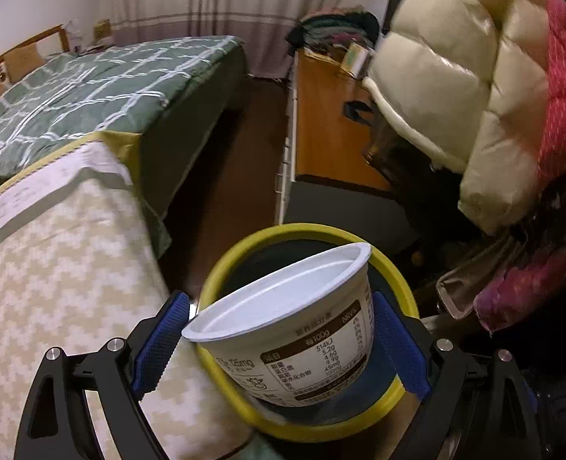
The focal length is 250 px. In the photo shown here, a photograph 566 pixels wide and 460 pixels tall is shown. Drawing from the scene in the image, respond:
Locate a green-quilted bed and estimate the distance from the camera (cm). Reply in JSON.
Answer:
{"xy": [99, 90], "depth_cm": 73.6}

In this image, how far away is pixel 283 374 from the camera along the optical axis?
7.7 cm

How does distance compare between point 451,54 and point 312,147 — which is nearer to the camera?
point 451,54

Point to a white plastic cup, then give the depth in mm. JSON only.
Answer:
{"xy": [291, 325], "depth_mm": 72}

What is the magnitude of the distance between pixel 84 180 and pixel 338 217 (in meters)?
0.561

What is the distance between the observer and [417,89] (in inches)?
9.32

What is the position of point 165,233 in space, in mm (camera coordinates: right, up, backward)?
(-370, -13, -715)

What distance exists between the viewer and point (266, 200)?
1.327 meters

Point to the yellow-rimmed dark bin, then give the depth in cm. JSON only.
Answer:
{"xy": [395, 277], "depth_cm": 26.4}

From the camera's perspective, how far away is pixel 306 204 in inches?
23.72

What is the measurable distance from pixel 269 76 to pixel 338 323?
2.854 metres

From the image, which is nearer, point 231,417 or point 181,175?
point 231,417

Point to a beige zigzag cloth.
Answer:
(51, 277)

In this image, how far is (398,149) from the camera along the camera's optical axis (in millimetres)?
530

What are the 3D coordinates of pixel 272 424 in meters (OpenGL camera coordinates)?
(-0.007, -0.159, -0.154)

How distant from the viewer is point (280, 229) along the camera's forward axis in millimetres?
276

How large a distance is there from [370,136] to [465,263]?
1.630ft

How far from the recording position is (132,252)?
7.11 inches

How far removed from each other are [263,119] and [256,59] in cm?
101.1

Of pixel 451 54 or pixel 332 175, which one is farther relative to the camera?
pixel 332 175

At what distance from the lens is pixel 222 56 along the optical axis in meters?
1.193

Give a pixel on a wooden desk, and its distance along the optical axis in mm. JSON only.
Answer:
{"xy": [327, 126], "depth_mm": 716}
